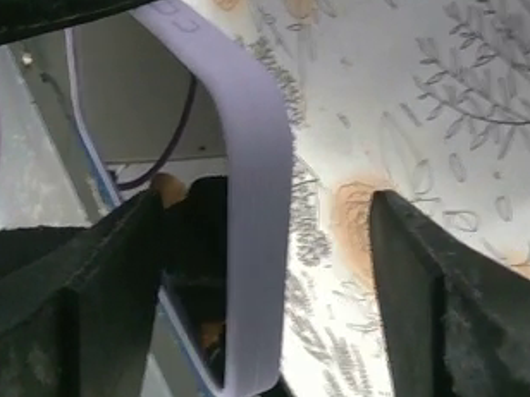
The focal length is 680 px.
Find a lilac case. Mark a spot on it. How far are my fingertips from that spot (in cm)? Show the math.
Where the fingertips would meet: pixel (262, 208), depth ≈ 14.9 cm
Lilac case: pixel (250, 103), depth ≈ 11.2 cm
Ahead = object depth − fingertip depth = 11.2 − 14.9 = -3.7 cm
Right of the fingertips ≈ -0.2 cm
Down from the fingertips ≈ -2.2 cm
Distance = √(ahead² + right² + down²) = √((-3.7)² + (-0.2)² + (-2.2)²) = 4.3 cm
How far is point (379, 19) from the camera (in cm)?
17.9
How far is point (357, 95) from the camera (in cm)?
19.5
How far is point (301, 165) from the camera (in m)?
0.230
